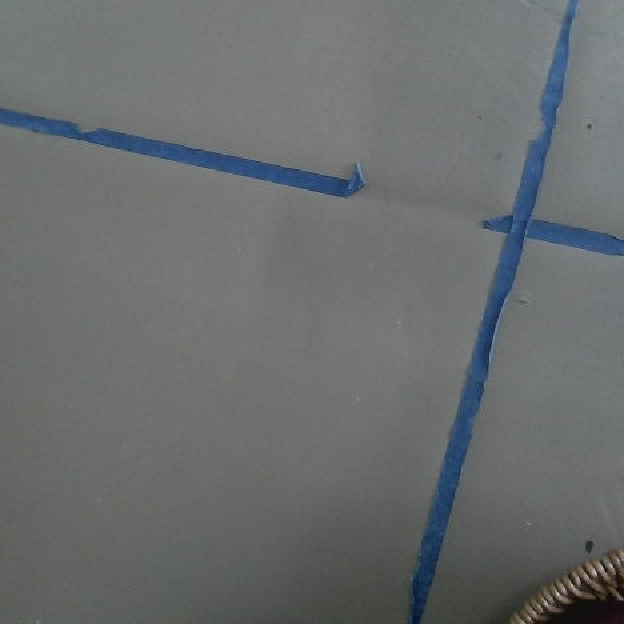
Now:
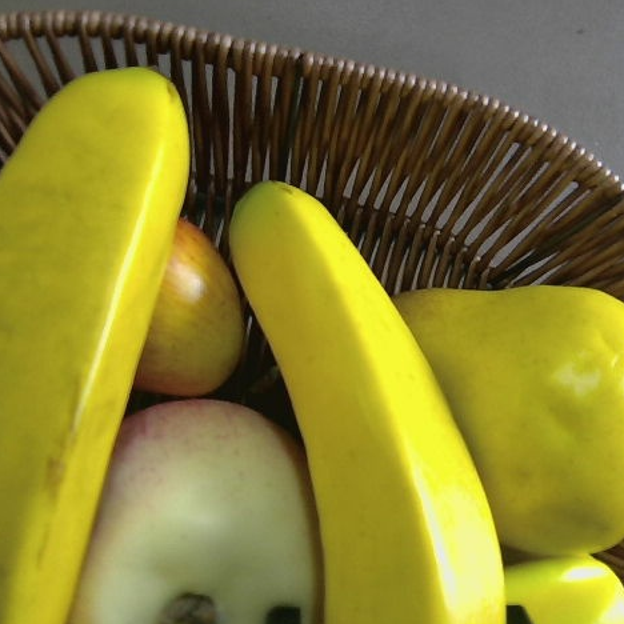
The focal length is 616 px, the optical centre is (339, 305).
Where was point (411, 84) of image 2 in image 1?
out of view
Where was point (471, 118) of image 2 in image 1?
out of view
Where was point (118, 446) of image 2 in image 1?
out of view
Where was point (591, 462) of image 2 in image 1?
out of view
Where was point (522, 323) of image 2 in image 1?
out of view
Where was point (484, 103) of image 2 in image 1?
out of view
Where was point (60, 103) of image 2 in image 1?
out of view
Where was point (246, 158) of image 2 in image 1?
out of view
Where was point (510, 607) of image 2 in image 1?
out of view
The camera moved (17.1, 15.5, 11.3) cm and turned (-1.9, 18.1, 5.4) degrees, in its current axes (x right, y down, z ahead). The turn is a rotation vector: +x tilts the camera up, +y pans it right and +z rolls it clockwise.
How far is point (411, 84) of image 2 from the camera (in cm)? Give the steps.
Match in image 1: out of view, so can't triangulate
Depth ≈ 18.3 cm
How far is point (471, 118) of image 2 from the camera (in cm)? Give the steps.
Match in image 1: out of view, so can't triangulate
Depth ≈ 18.8 cm
